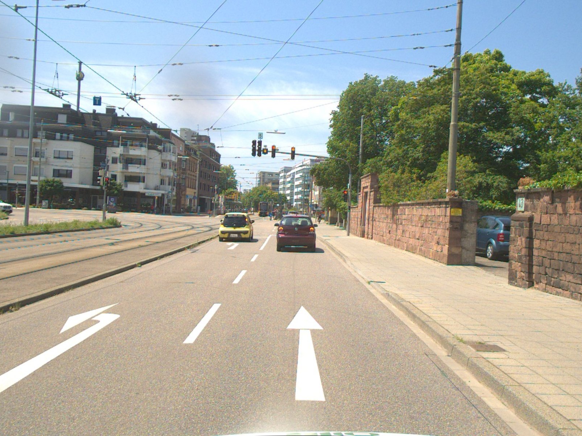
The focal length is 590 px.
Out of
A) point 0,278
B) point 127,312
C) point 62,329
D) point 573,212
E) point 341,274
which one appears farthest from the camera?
point 341,274

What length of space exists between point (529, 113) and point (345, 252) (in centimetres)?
2837

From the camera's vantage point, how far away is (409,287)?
39.1 ft

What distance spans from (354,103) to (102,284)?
1806 inches

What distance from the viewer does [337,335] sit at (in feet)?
24.3

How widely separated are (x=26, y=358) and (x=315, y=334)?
3337 mm

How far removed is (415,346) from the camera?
6781mm

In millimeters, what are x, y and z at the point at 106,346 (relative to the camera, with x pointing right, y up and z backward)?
(-2070, -1376, -6649)

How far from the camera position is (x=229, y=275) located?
14270mm

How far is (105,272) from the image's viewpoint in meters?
13.7

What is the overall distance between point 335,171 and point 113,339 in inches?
1868

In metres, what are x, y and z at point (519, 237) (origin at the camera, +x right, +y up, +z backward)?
(5.06, -0.42, -12.93)

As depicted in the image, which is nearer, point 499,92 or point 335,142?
point 499,92

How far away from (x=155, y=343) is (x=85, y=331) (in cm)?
132

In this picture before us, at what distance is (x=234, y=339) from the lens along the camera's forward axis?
7.06 meters

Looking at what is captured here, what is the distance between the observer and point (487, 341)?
6.71 metres

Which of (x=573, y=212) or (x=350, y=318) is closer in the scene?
(x=350, y=318)

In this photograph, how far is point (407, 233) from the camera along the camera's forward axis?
24159mm

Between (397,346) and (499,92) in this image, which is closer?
(397,346)

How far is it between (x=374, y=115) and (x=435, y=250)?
3340 cm

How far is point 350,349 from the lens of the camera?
21.8 ft

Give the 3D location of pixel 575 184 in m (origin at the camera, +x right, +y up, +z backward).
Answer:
(5.09, 0.57, -10.42)

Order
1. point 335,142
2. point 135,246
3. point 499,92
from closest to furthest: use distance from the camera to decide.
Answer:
point 135,246, point 499,92, point 335,142
